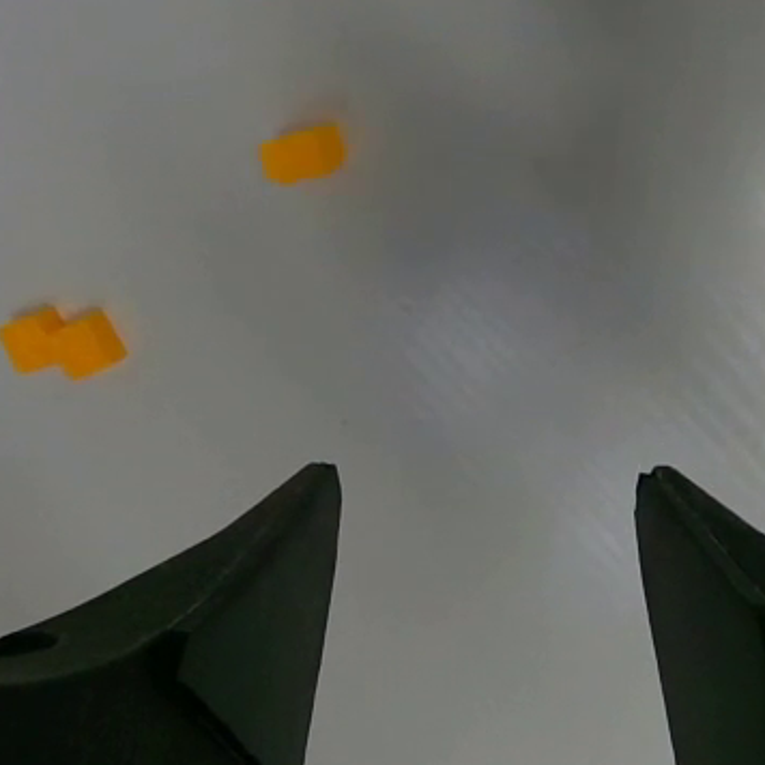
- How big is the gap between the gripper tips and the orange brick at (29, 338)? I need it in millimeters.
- From the fingertips, the distance to the orange brick at (29, 338) comes to 178 millimeters.
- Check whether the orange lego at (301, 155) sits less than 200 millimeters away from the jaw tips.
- Yes.
